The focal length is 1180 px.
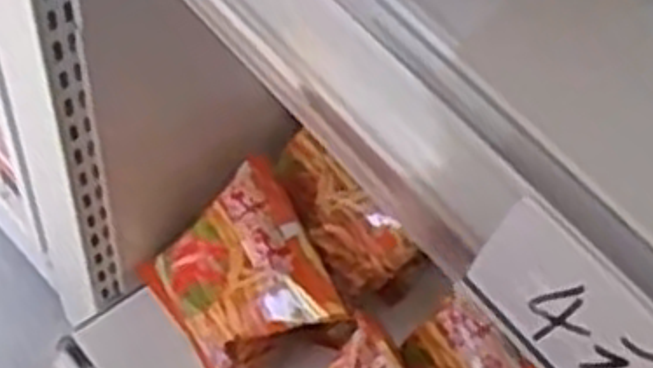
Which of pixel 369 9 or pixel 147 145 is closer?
pixel 369 9

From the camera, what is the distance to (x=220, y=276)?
804 millimetres

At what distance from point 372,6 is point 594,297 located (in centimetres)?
10.8

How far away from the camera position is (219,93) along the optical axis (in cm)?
82.7

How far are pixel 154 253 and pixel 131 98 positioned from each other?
0.13m

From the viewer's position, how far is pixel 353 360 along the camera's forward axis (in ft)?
2.40

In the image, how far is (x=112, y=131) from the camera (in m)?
0.82

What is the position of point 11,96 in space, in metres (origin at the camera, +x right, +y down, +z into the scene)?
(-0.210, -0.058, 0.784)

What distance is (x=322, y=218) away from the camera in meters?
0.82

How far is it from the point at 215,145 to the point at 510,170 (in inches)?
21.39

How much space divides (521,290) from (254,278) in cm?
46.6

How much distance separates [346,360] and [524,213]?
43.0 centimetres

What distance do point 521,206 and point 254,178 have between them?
482mm

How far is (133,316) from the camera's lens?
84.8cm

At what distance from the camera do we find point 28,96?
0.79m

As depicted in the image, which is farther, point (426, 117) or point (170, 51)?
point (170, 51)

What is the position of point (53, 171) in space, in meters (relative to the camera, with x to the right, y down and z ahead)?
(-0.195, -0.009, 0.839)

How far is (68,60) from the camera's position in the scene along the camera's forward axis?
0.66 m

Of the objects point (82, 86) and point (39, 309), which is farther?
point (39, 309)

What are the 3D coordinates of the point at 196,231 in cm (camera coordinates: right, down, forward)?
(-9.0, 3.3, 81.8)

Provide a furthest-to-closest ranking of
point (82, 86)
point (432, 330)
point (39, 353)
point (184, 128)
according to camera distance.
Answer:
1. point (39, 353)
2. point (184, 128)
3. point (432, 330)
4. point (82, 86)

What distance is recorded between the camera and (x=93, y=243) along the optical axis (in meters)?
0.81

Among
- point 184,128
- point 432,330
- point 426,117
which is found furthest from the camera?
point 184,128
